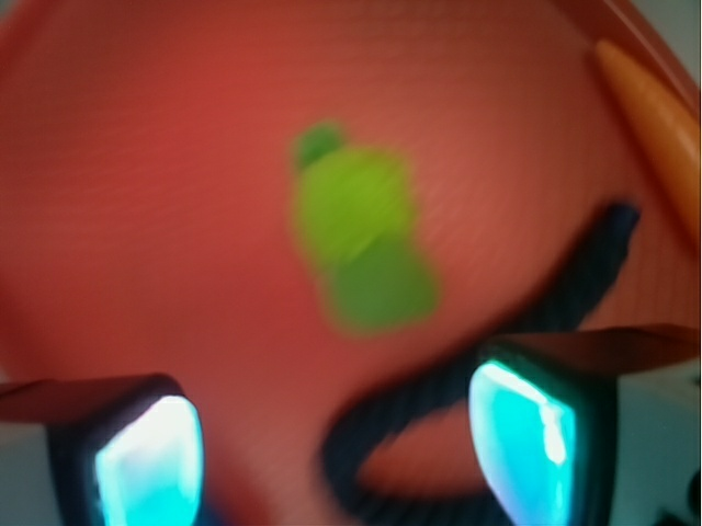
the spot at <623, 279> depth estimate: 13.1 centimetres
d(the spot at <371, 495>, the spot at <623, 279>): 13.2 centimetres
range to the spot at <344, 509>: 14.7 centimetres
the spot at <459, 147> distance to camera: 13.6 centimetres
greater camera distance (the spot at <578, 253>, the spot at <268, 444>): the spot at <268, 444>
